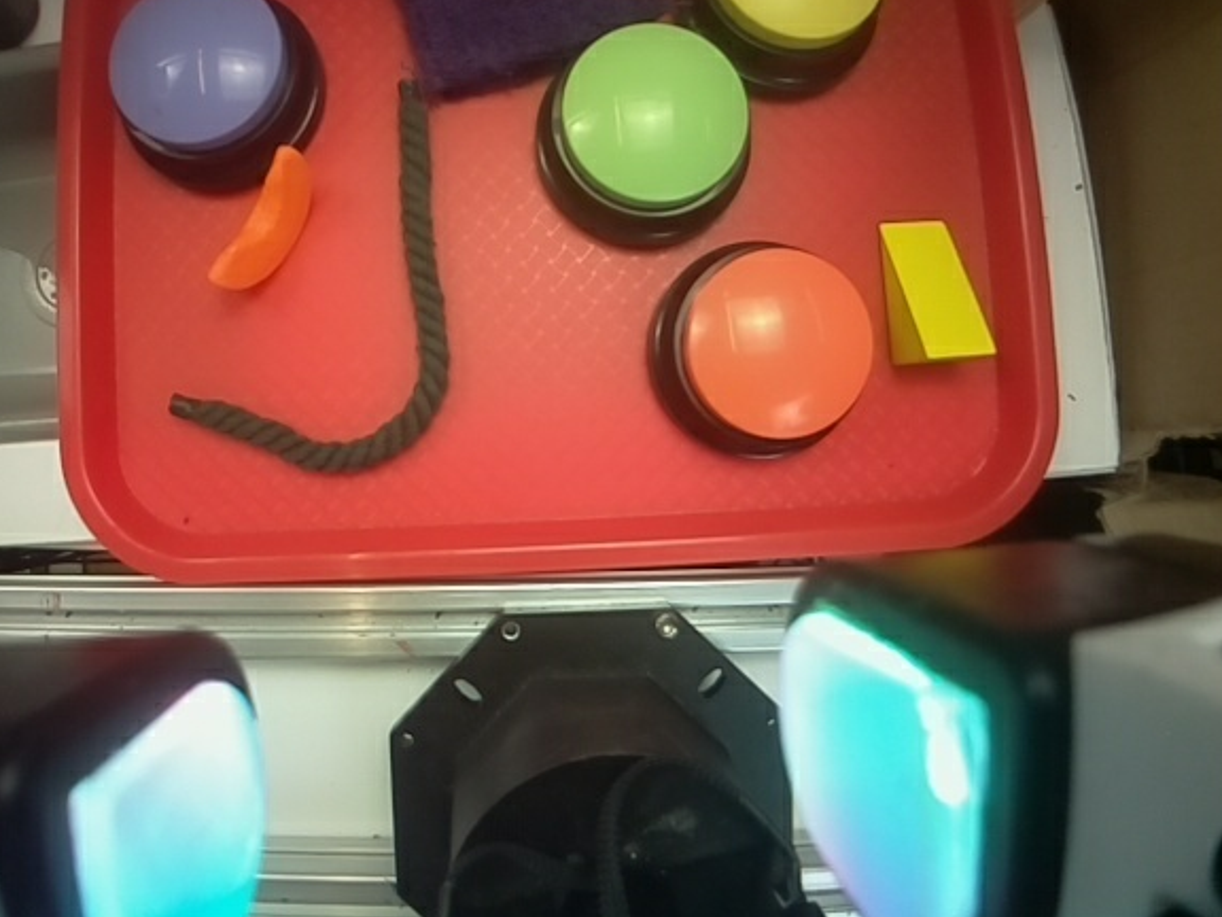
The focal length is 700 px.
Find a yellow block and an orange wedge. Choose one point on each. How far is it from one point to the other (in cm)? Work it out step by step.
Yellow block: at (936, 293), depth ≈ 28.0 cm
Orange wedge: at (264, 236), depth ≈ 26.1 cm
Difference across the image ≈ 26.8 cm
Depth difference = 28.0 - 26.1 = 1.9 cm
Straight-line distance = √(difference across the image² + depth difference²) = √(26.8² + 1.9²) = 26.9 cm
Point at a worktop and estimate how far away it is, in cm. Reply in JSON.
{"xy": [340, 752], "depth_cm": 27.2}
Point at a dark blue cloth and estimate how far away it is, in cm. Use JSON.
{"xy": [508, 1], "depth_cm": 27.8}
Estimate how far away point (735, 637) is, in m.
0.28
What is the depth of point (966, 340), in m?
0.28
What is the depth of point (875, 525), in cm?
28.1
